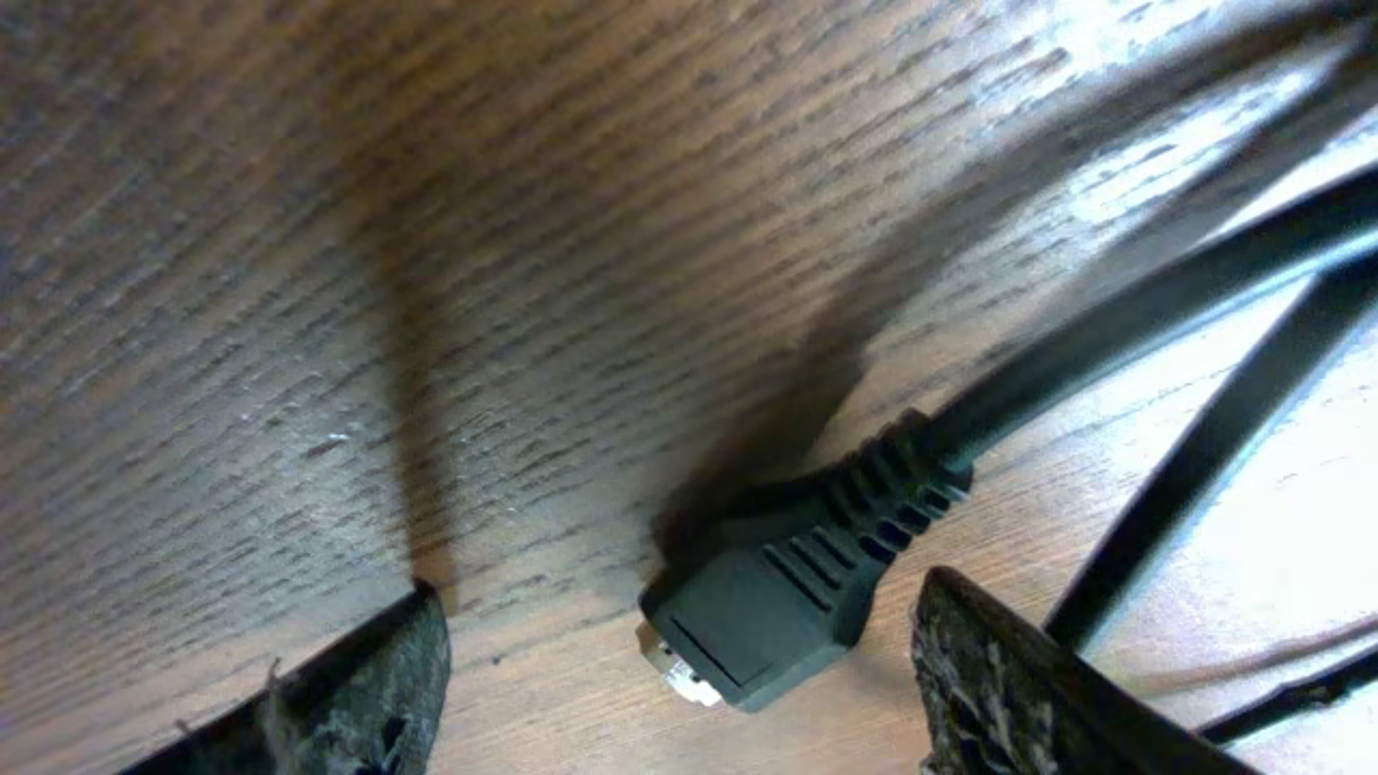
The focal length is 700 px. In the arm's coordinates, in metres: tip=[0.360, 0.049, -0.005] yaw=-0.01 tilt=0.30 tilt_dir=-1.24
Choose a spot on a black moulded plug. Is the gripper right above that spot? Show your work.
Black moulded plug: at (778, 593)
Going straight down, the gripper lands at: (681, 641)
Error right in the image ≈ 0.011 m
Error up in the image ≈ 0.016 m
Image right, in the arm's axes = (cos(yaw), sin(yaw)) = (cos(-0.01), sin(-0.01)) = (1.000, -0.010)
Image up, in the arm's axes = (-sin(yaw), cos(yaw)) = (0.010, 1.000)
Move = error right × image right + error up × image up = 0.011 × (1.000, -0.010) + 0.016 × (0.010, 1.000) = (0.011, 0.016) m
Goal = tip + move = (0.360, 0.049) + (0.011, 0.016) = (0.371, 0.065) m
Length of the move = √(0.011² + 0.016²) = 0.019 m
Lined up (within 0.02 m)? 0.019 < 0.02, so yes
